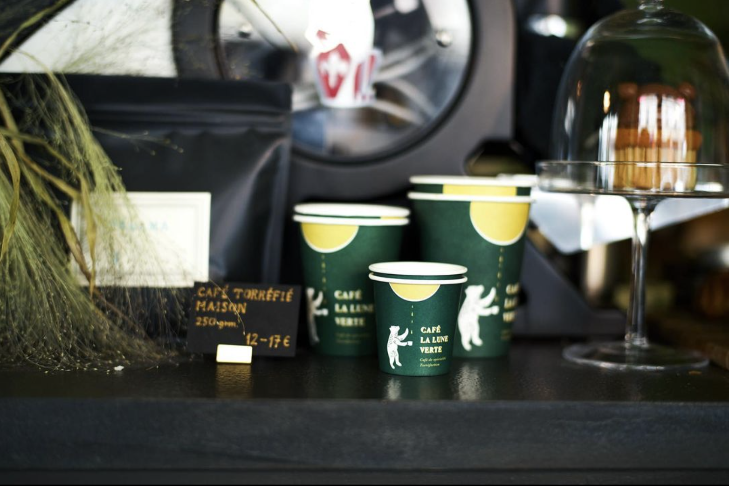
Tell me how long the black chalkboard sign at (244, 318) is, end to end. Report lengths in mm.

75 mm

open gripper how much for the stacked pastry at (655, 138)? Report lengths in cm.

5.9 cm

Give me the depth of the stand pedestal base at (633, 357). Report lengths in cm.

85.1 cm

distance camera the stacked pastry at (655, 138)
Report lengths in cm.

82.5 cm

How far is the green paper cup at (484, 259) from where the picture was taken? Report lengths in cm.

84.4 cm

